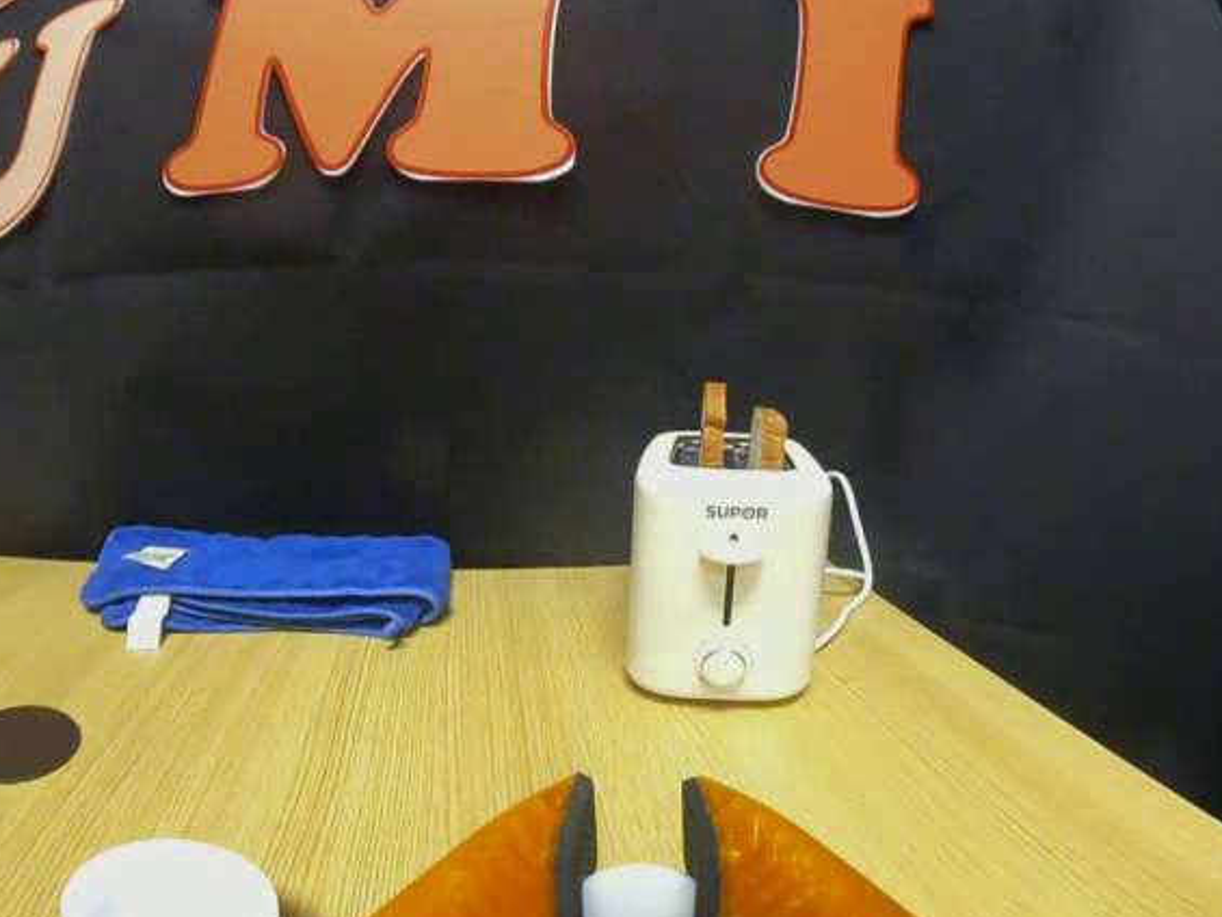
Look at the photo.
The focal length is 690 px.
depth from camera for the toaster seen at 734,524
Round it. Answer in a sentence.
In this image, the depth of the toaster seen at 734,524 is roughly 40 cm.

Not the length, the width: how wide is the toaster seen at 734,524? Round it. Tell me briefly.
The width of the toaster seen at 734,524 is 12 cm.

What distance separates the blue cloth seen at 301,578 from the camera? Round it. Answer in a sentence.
The depth of the blue cloth seen at 301,578 is 57 cm.

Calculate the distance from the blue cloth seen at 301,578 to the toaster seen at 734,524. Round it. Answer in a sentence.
As the crow flies, the blue cloth seen at 301,578 to the toaster seen at 734,524 is 39 cm.

